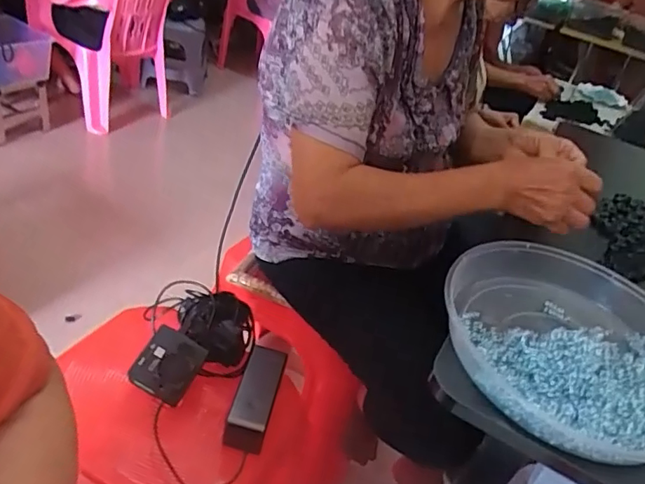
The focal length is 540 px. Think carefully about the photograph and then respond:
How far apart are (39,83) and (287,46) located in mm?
2282

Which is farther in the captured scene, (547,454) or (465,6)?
(465,6)

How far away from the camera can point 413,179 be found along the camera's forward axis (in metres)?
0.62

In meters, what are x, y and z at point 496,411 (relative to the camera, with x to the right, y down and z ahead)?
(0.139, 0.135, 0.429)

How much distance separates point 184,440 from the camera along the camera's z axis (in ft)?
2.16

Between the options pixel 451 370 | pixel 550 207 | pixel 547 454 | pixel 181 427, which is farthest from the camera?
pixel 181 427

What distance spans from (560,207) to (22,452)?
55.8 cm

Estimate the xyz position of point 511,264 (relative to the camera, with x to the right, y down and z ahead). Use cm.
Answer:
(20.1, 2.4, 57.2)

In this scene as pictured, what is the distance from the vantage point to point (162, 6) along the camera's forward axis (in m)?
2.52

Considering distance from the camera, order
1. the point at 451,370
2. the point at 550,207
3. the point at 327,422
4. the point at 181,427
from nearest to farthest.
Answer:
the point at 451,370
the point at 550,207
the point at 181,427
the point at 327,422

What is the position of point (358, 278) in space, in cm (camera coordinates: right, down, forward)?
(5.4, 5.5, 81.0)

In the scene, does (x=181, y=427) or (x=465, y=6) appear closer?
(x=181, y=427)

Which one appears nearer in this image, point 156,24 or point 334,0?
point 334,0

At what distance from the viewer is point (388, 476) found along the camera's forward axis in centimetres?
120.0

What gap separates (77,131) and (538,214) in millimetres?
2543

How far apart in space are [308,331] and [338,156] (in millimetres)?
389

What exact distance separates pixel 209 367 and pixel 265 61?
446 millimetres

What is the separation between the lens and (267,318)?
0.94m

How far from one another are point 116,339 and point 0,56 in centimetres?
189.7

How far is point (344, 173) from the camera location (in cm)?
60.6

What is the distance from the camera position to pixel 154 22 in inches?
100.61

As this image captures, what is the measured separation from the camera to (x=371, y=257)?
2.692 feet

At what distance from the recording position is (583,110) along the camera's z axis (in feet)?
7.45
